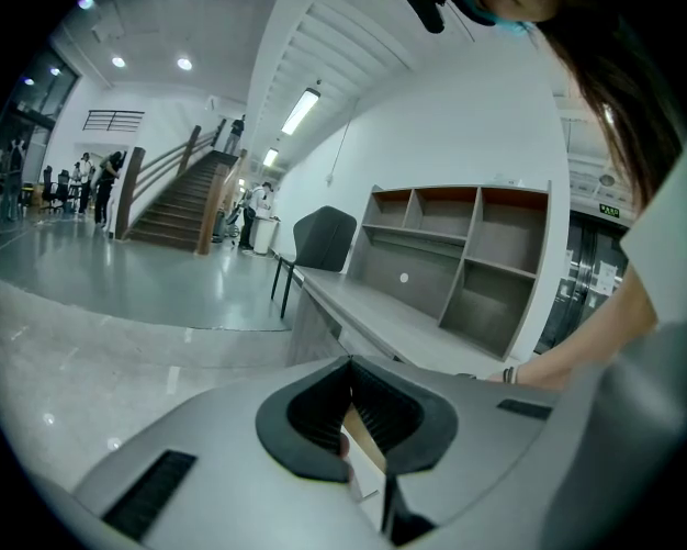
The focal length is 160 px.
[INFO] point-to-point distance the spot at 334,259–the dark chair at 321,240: 0.167 metres
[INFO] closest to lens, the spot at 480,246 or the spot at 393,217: the spot at 480,246
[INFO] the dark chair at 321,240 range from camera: 0.996 metres
